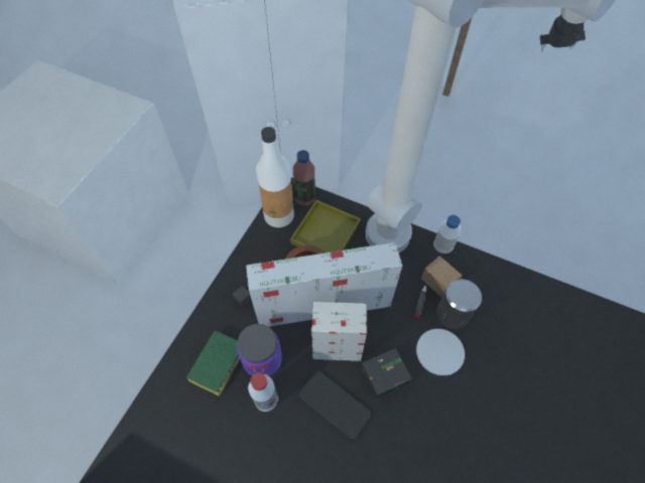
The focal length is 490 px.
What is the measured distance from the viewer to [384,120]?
8.851 feet

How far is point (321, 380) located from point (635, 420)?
25.34 inches

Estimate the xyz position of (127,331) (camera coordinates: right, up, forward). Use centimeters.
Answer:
(-81.7, -37.8, 206.6)

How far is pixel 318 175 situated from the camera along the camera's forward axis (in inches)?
91.98

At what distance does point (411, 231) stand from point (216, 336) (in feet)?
1.707

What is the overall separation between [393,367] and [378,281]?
18.8cm

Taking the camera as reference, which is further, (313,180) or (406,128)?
(313,180)

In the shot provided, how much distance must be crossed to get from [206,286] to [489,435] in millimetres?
1470

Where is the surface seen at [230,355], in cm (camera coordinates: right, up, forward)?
(-19.5, -24.2, 104.3)

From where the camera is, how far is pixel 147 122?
193.5cm

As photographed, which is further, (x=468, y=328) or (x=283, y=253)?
(x=283, y=253)

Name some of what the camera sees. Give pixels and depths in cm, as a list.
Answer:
- tray [326, 228]: 123.9 cm
- box [386, 372]: 102.5 cm
- bottle [447, 234]: 114.1 cm
- jar [259, 349]: 96.7 cm

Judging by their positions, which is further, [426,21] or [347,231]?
[347,231]

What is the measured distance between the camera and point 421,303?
1.123 m

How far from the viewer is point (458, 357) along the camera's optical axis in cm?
106.8

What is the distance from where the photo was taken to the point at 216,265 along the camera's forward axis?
2.231 meters

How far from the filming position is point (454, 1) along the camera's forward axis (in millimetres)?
633

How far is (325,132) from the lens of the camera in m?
2.095
